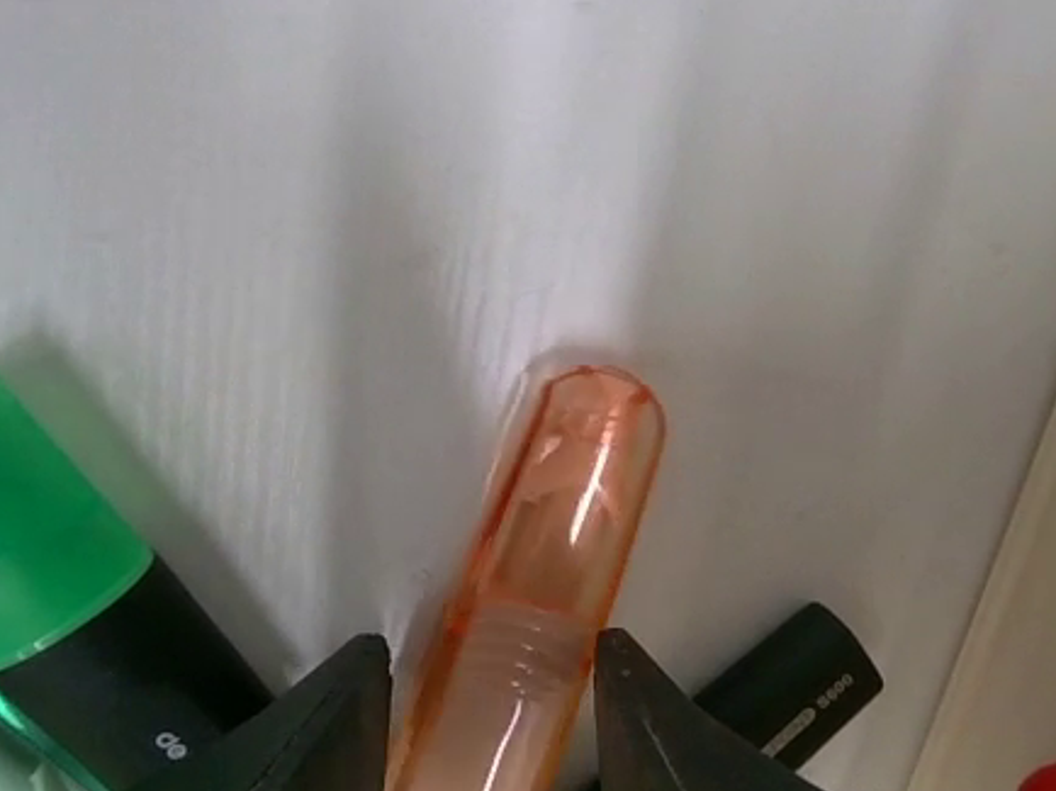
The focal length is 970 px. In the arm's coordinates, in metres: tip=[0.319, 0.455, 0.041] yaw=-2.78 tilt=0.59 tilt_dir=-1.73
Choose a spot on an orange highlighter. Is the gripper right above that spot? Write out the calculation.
Orange highlighter: at (507, 660)
Going straight down, the gripper lands at: (492, 652)
Gap right in the image ≈ 0.002 m
Gap up in the image ≈ -0.001 m
Image right, in the arm's axes = (cos(yaw), sin(yaw)) = (cos(-2.78), sin(-2.78)) = (-0.935, -0.354)
Image up, in the arm's axes = (-sin(yaw), cos(yaw)) = (0.354, -0.935)
Move = gap right * image right + gap up * image up = 0.002 * (-0.935, -0.354) + (-0.001) * (0.354, -0.935) = (-0.002, 0.000) m
Target = tip + move = (0.319, 0.455) + (-0.002, 0.000) = (0.317, 0.455) m
Distance to move = sqrt((-0.002)^2 + 0.000^2) = 0.002 m
Lined up (within 0.02 m)? 0.002 < 0.02, so yes
